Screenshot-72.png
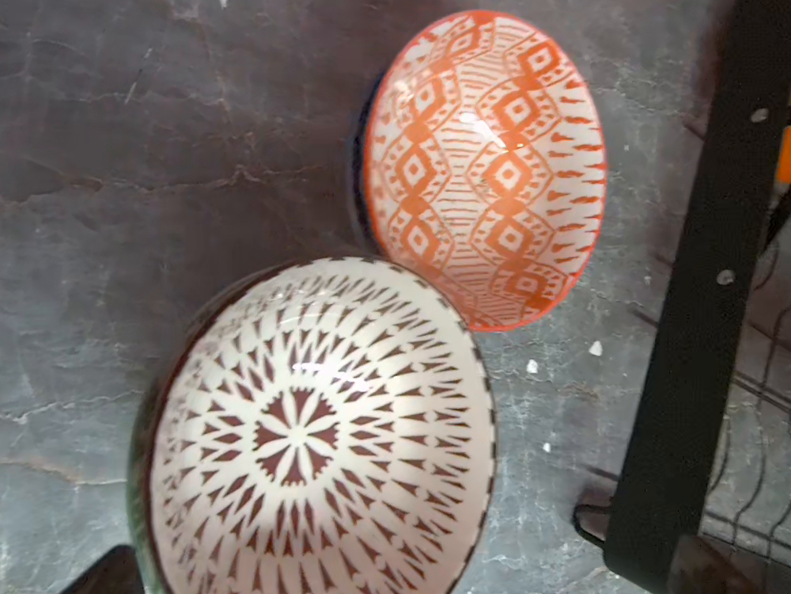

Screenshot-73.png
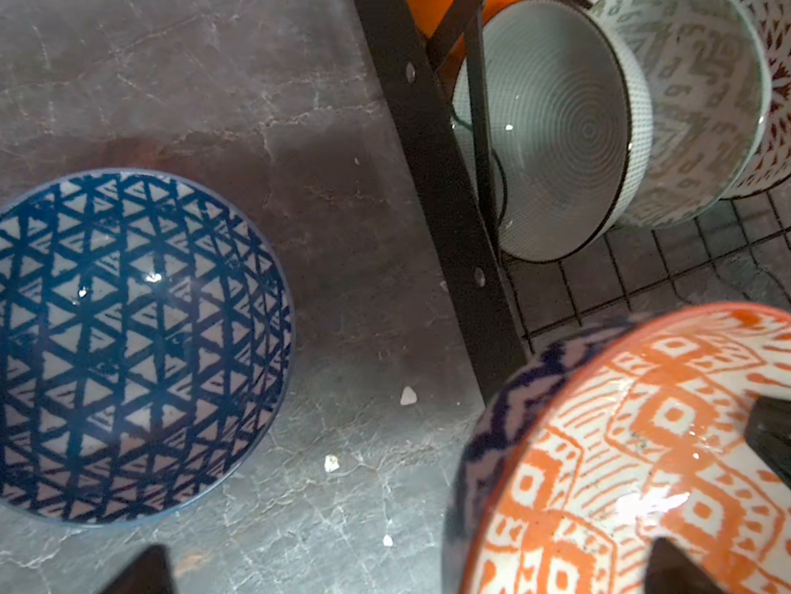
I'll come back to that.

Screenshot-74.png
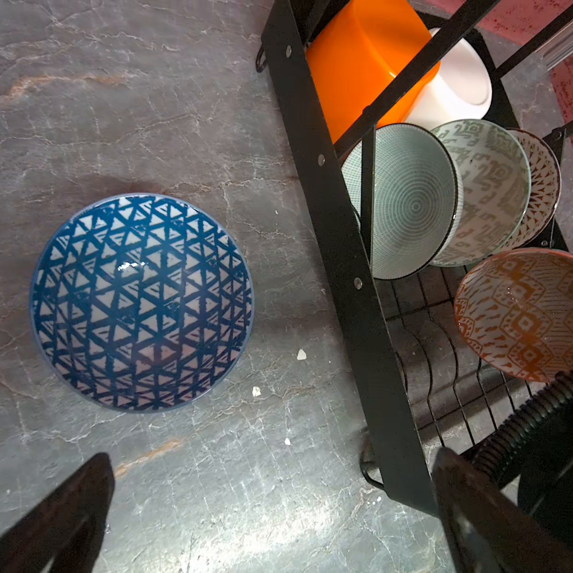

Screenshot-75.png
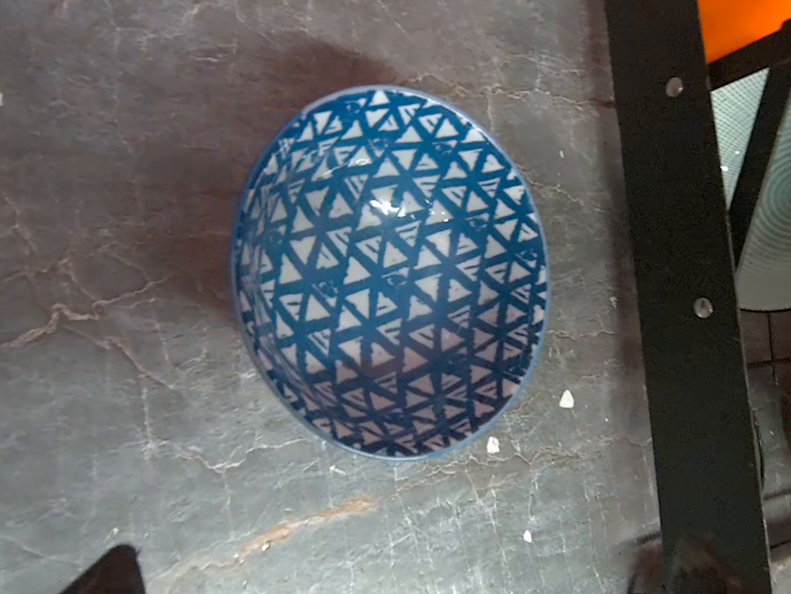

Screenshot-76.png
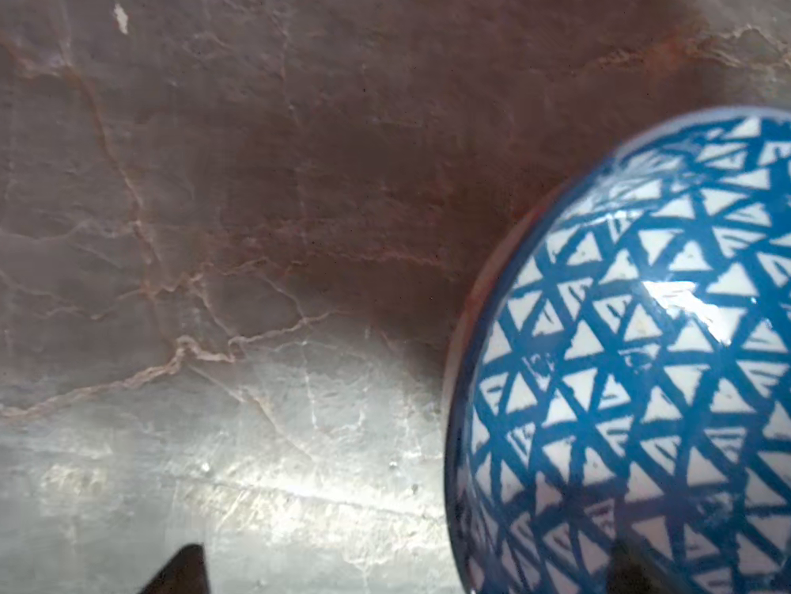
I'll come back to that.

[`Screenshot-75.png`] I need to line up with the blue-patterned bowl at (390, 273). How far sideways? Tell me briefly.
Should be 0.004 meters to the left.
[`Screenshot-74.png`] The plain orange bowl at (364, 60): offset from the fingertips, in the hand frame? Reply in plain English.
Looks like 0.072 meters to the right, 0.120 meters up and 0.226 meters forward.
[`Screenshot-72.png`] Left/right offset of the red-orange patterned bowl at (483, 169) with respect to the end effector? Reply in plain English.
0.040 meters to the right to line up with the red-orange patterned bowl at (483, 169).
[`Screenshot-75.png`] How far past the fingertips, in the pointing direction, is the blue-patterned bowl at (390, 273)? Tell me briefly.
About 0.140 meters.
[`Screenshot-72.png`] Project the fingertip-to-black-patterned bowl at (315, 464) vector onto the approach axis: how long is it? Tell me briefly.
Roughly 0.087 meters.
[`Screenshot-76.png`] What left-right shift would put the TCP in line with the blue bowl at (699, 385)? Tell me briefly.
It's 0.086 meters to the right.
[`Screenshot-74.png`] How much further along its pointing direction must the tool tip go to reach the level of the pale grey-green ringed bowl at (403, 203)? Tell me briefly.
Around 0.200 meters forward.
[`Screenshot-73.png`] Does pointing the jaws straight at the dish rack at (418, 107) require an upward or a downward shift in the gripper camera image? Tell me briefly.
Go up to aim at the dish rack at (418, 107).
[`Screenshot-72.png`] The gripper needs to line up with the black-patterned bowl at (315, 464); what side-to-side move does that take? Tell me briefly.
Probably 0.032 meters to the left.
